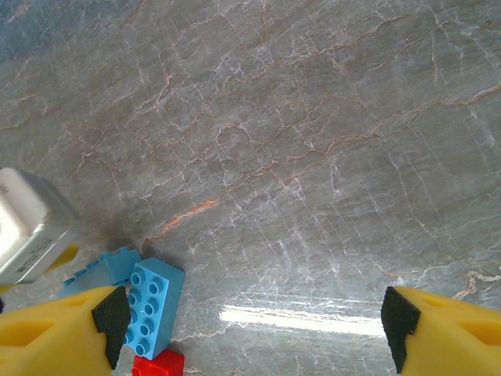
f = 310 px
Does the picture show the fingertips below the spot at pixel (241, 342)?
No.
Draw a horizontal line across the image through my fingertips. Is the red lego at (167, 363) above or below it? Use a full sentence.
The red lego at (167, 363) appears below the fingertips in the image.
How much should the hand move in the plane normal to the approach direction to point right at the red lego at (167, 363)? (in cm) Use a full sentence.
Aligning the claw with the red lego at (167, 363) in the gripper's own frame takes 6.2 cm left and 13.9 cm down.
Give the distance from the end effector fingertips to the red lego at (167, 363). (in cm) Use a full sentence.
The separation between the fingertips and the red lego at (167, 363) measures 16.9 cm.
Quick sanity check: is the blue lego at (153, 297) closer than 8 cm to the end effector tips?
no
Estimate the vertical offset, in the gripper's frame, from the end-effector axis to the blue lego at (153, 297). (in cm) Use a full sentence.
The TCP, moving up or down in the gripper frame to center on the blue lego at (153, 297), needs to go 9.2 cm down.
